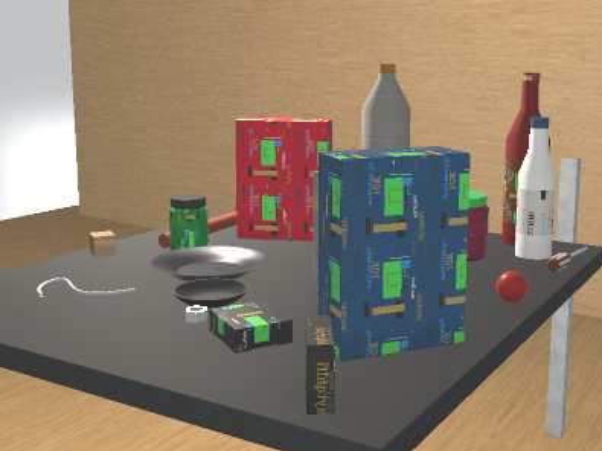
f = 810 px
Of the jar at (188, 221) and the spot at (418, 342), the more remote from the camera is the jar at (188, 221).
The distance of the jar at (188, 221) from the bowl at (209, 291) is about 22 cm.
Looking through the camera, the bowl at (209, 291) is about 114 cm away.
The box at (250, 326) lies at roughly 93 cm from the camera.
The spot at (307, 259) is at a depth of 133 cm.
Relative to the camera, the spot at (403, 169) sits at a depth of 88 cm.
